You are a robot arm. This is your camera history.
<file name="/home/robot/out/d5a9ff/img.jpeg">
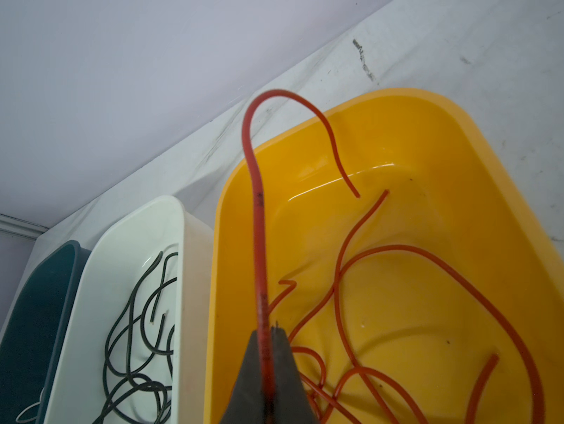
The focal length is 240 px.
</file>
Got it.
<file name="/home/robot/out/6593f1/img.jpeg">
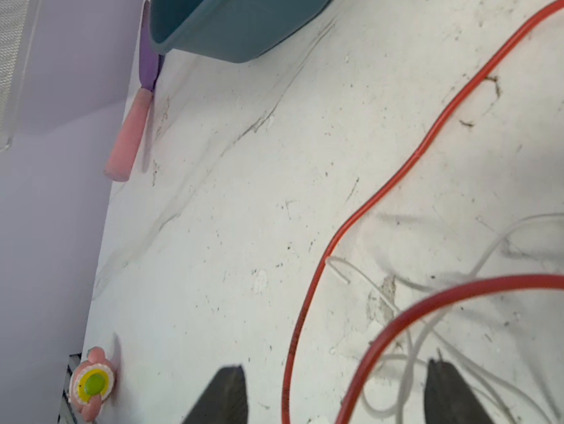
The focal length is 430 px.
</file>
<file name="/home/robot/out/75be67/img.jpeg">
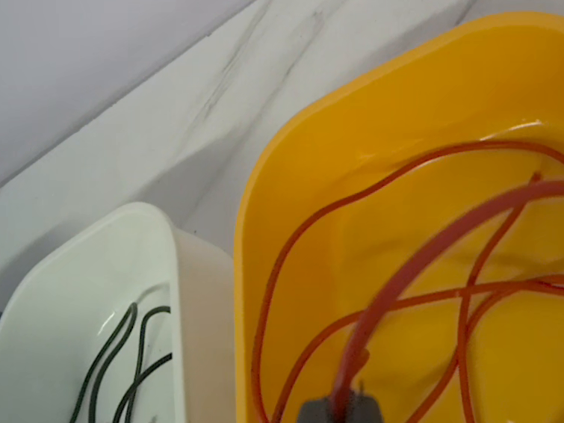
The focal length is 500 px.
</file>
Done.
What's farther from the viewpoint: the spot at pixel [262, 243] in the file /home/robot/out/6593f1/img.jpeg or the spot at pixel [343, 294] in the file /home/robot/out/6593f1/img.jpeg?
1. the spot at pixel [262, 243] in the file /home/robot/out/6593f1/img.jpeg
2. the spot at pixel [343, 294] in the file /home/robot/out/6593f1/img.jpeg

1

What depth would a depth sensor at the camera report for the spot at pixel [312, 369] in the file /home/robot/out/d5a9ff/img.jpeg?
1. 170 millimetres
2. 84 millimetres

1

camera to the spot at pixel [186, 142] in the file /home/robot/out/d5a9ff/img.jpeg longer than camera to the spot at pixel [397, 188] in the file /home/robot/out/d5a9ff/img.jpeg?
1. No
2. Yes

2

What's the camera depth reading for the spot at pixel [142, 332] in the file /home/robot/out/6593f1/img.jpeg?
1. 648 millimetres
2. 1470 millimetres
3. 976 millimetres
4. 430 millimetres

4

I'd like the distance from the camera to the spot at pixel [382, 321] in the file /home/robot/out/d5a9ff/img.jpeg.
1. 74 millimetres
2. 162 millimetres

2

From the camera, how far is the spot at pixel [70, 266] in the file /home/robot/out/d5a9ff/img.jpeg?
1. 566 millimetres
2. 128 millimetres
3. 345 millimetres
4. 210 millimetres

3

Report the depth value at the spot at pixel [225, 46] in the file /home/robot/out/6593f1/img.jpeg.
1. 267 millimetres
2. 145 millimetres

1

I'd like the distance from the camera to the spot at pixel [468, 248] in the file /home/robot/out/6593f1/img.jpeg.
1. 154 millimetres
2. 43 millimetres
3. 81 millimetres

1

